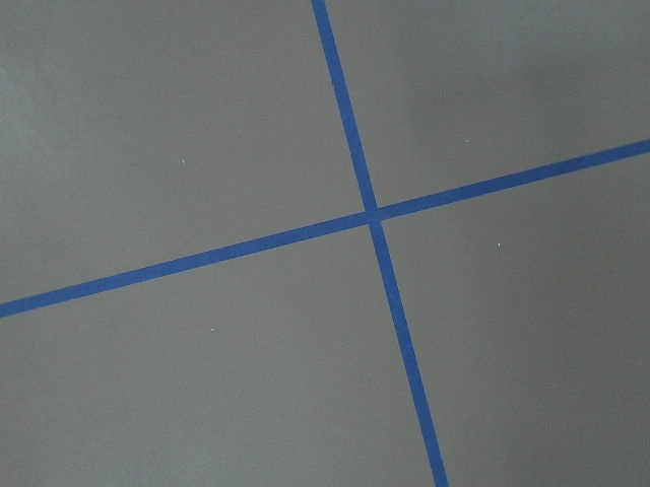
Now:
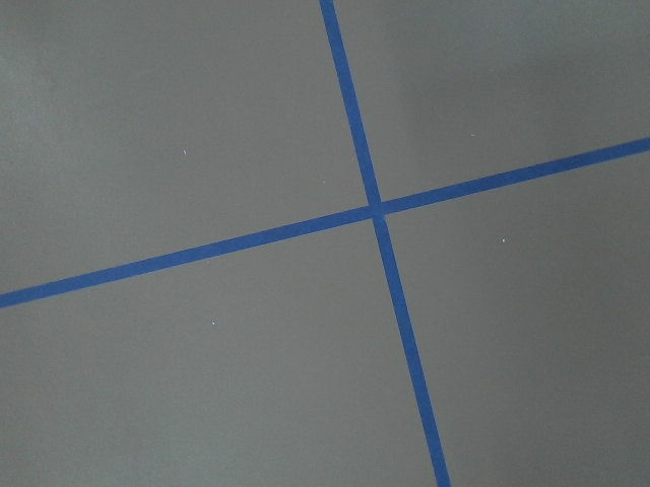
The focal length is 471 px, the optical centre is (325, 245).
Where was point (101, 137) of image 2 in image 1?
[100, 147]
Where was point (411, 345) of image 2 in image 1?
[409, 350]
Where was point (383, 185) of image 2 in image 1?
[379, 191]
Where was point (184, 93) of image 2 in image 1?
[181, 103]
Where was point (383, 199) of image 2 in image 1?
[379, 205]
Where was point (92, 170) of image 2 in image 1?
[92, 180]
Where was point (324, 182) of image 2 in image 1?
[320, 188]
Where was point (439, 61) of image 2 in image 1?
[433, 67]
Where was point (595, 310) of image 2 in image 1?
[593, 314]
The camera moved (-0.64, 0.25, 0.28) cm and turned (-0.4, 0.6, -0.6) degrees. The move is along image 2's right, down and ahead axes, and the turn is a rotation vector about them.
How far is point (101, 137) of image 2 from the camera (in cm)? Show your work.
Match in image 1: (100, 147)
Lens distortion: small
Corrected for the turn = (100, 147) rotated by (0.4, -0.6, 0.6) degrees = (95, 141)
Parallax in x = 95 - 101 = -6 px, too small to triangulate
Estimated depth: about 35.4 cm
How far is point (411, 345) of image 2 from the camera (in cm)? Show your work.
Match in image 1: (409, 350)
Lens distortion: small
Corrected for the turn = (409, 350) rotated by (0.4, -0.6, 0.6) degrees = (403, 347)
Parallax in x = 403 - 411 = -8 px, too small to triangulate
Estimated depth: about 36.2 cm
